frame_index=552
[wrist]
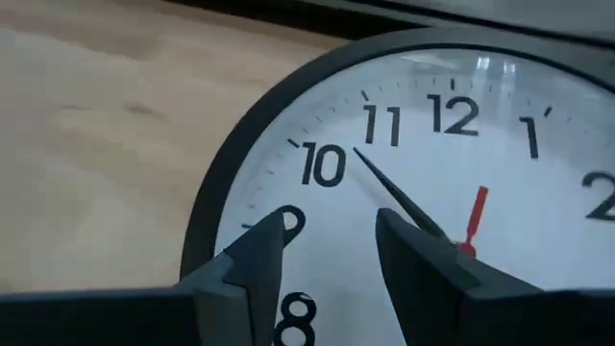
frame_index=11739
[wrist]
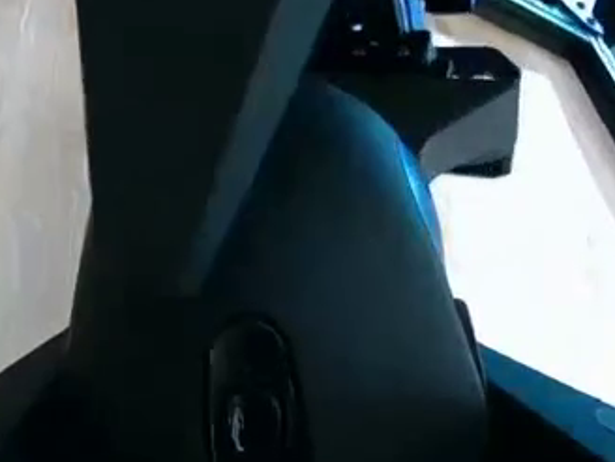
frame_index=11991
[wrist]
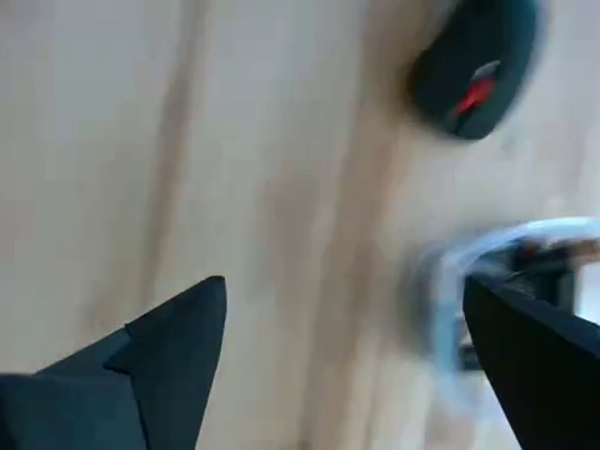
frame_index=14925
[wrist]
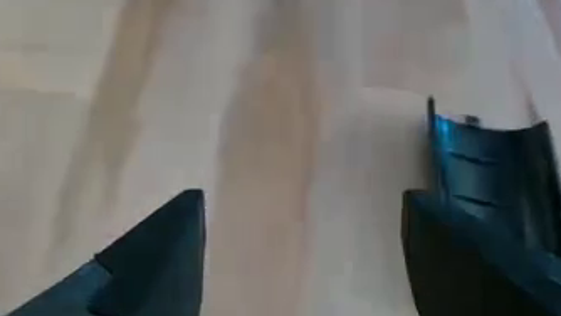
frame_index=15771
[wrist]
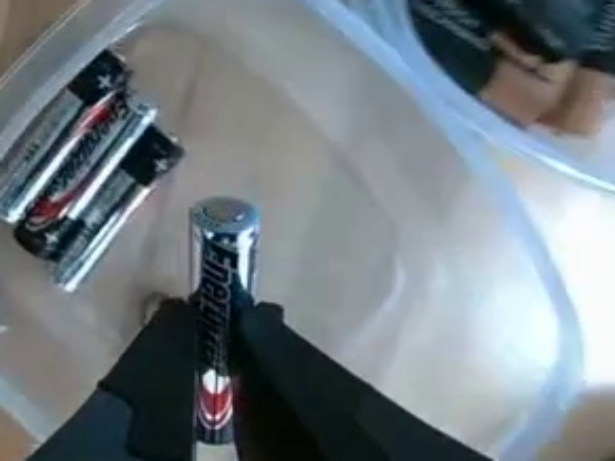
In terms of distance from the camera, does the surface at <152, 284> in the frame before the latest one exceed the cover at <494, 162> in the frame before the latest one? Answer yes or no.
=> No.
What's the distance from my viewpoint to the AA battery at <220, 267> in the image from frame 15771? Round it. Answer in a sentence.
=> Seen from the camera, the AA battery at <220, 267> in the image from frame 15771 lies at a depth of 10 centimetres.
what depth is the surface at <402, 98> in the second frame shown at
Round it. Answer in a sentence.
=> The camera sees the surface at <402, 98> in the second frame shown at a depth of 13 centimetres.
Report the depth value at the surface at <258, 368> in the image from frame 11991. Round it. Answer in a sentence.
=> The surface at <258, 368> in the image from frame 11991 is at a depth of 20 centimetres.
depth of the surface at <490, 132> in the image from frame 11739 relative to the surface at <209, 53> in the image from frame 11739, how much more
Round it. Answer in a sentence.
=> The difference in camera distance, the surface at <490, 132> in the image from frame 11739 minus the surface at <209, 53> in the image from frame 11739, is 8 centimetres.
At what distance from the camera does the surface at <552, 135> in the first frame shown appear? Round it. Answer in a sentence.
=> Looking through the camera, the surface at <552, 135> in the first frame shown is about 15 centimetres away.
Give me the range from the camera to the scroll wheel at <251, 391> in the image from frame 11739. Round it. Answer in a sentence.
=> The distance from the camera to the scroll wheel at <251, 391> in the image from frame 11739 is 7 centimetres.
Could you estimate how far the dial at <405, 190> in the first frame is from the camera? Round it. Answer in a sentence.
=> Relative to the camera, the dial at <405, 190> in the first frame sits at a depth of 14 centimetres.
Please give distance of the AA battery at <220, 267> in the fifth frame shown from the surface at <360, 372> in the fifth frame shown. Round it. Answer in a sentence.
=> The real-world distance between the AA battery at <220, 267> in the fifth frame shown and the surface at <360, 372> in the fifth frame shown is approximately 12 centimetres.
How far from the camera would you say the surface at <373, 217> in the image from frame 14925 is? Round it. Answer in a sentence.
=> Looking through the camera, the surface at <373, 217> in the image from frame 14925 is about 17 centimetres away.
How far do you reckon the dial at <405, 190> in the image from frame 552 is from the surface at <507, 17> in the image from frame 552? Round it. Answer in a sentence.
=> Measured point to point, the dial at <405, 190> in the image from frame 552 and the surface at <507, 17> in the image from frame 552 are 13 centimetres apart.
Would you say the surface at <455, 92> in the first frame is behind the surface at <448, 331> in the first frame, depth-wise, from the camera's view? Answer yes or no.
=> Yes.
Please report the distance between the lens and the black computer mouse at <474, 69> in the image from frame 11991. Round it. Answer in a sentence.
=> The black computer mouse at <474, 69> in the image from frame 11991 has a depth from the camera of 20 centimetres.
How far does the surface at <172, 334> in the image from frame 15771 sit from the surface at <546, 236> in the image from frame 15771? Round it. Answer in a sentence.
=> The 3D distance between the surface at <546, 236> in the image from frame 15771 and the surface at <172, 334> in the image from frame 15771 comes to 17 centimetres.
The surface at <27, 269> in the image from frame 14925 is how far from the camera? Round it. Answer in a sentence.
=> From the lens, the surface at <27, 269> in the image from frame 14925 is about 15 centimetres away.
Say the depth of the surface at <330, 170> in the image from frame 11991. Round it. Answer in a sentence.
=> Relative to the camera, the surface at <330, 170> in the image from frame 11991 sits at a depth of 21 centimetres.
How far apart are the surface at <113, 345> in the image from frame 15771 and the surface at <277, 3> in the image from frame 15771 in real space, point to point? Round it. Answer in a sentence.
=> The distance separating the surface at <113, 345> in the image from frame 15771 and the surface at <277, 3> in the image from frame 15771 is roughly 9 centimetres.
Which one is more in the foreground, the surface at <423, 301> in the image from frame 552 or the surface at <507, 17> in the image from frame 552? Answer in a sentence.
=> When the surface at <423, 301> in the image from frame 552 and the surface at <507, 17> in the image from frame 552 are compared by distance to the camera, the closer is the surface at <423, 301> in the image from frame 552.
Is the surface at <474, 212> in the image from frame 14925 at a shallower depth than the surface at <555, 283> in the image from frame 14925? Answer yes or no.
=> No.
